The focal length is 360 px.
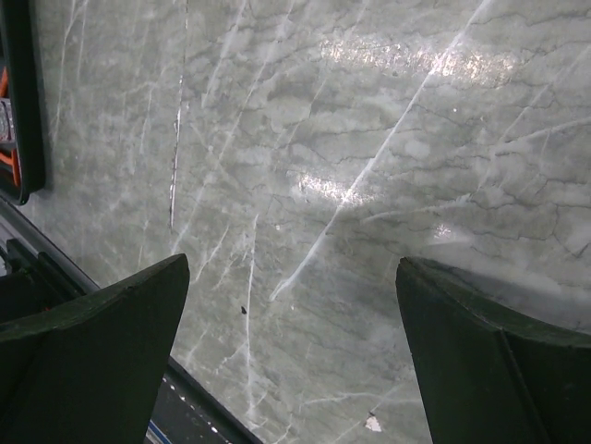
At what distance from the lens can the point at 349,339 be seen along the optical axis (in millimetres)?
178

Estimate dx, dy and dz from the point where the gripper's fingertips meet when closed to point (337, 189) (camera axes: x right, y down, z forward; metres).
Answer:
(0.021, -0.033, 0.017)

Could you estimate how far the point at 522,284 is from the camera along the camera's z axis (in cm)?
12.7

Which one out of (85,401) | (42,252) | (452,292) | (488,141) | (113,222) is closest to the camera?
(85,401)

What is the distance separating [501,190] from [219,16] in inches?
6.45

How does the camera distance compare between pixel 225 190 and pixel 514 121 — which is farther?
pixel 225 190

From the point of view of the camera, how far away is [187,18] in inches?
8.12

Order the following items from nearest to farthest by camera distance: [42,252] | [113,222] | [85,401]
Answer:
[85,401] < [113,222] < [42,252]

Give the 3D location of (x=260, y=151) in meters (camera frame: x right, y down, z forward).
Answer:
(-0.022, -0.036, 0.191)

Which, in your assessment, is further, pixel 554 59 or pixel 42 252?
pixel 42 252

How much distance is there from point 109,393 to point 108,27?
26.3cm

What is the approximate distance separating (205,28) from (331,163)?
10.9cm

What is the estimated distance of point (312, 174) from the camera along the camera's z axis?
0.173 m

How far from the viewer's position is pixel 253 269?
0.210 metres

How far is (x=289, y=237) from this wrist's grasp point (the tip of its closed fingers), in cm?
4.1

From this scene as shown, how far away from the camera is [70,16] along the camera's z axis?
0.946 feet

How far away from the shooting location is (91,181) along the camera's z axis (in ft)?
1.044

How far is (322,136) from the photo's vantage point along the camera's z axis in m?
0.166

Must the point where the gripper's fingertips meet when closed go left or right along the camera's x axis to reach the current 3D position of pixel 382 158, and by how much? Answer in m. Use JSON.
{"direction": "right", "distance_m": 0.039}

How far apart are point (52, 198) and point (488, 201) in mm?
420

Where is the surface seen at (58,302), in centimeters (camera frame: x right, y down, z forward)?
(-27.1, 9.2, 39.9)

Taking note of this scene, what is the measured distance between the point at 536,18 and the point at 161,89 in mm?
206

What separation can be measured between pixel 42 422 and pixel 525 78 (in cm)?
15.7

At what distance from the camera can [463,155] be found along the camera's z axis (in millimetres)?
132

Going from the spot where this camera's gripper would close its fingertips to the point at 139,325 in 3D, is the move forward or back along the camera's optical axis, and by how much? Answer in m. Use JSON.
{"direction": "back", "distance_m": 0.042}

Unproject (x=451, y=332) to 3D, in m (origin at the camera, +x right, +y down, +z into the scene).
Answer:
(0.038, 0.029, 0.094)

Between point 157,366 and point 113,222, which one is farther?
point 113,222
